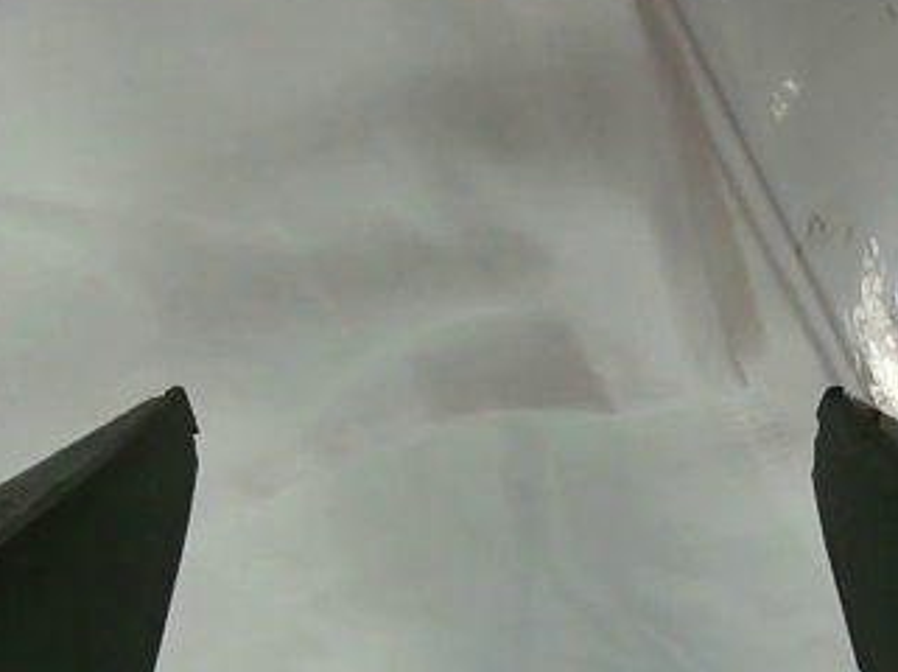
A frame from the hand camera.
Check whether the white cloth at pixel (317,144) lies right of the TCP.
Nope.
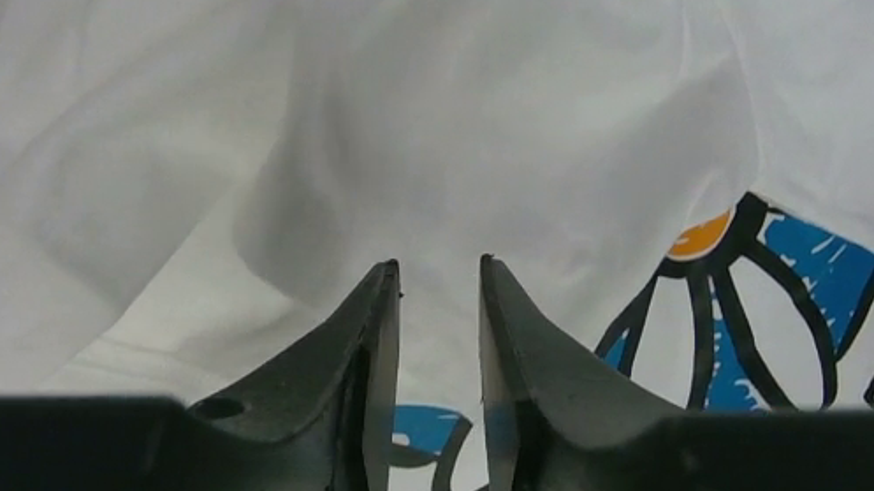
Check whether the white cloth at pixel (229,41) lies right of the TCP.
Nope.
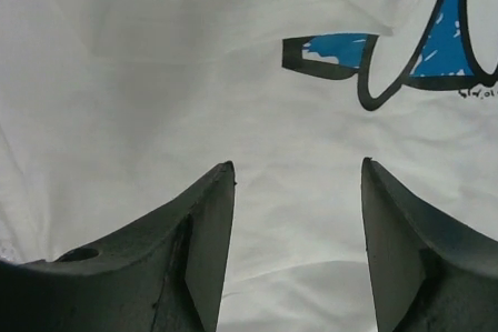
Check whether the white cloth at pixel (86,142) lies right of the TCP.
Nope.
